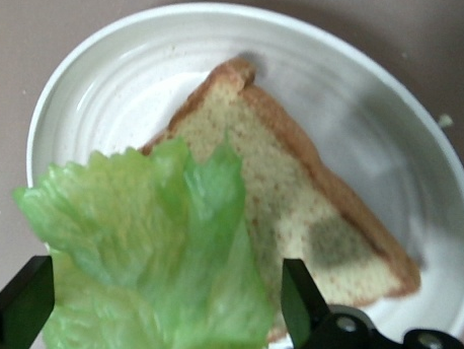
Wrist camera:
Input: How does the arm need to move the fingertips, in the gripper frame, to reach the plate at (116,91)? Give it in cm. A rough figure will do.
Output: You'd move 3 centimeters to the left, 7 centimeters up and 2 centimeters forward.
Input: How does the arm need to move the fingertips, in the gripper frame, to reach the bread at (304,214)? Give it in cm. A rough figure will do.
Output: You'd move 5 centimeters to the right, 2 centimeters up and 0 centimeters back.
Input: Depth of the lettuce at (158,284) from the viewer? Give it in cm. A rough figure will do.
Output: 14 centimeters or so.
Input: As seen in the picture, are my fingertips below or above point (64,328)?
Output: In the picture, the fingertips are above point (64,328).
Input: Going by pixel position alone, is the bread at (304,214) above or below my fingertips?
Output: In the frame, the bread at (304,214) is above the fingertips.
